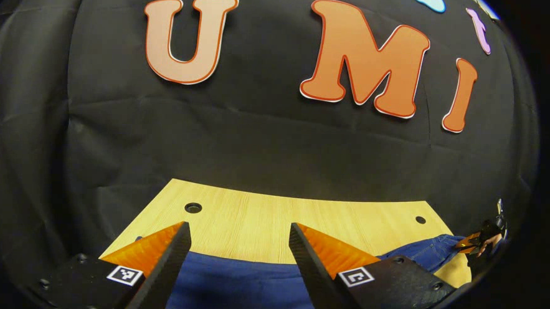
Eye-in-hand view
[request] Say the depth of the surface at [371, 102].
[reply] 50.9 cm
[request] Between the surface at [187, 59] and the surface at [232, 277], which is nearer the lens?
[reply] the surface at [232, 277]
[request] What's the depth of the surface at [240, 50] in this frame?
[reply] 44.0 cm
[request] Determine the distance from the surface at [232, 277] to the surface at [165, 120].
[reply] 54.1 cm
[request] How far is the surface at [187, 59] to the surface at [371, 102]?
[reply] 53.4 cm
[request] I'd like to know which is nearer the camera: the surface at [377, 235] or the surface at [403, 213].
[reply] the surface at [377, 235]
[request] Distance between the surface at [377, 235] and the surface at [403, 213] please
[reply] 23.7 cm
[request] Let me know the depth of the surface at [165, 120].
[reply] 55.1 cm
